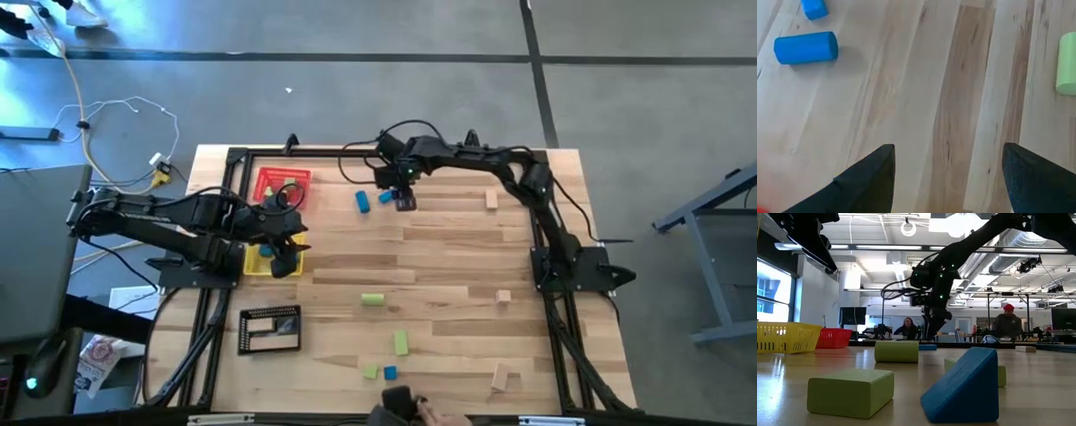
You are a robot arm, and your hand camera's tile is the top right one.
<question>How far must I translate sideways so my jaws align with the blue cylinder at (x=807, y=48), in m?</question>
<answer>0.140 meters to the left.</answer>
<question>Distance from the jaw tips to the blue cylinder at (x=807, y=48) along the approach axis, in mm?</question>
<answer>About 216 millimeters.</answer>
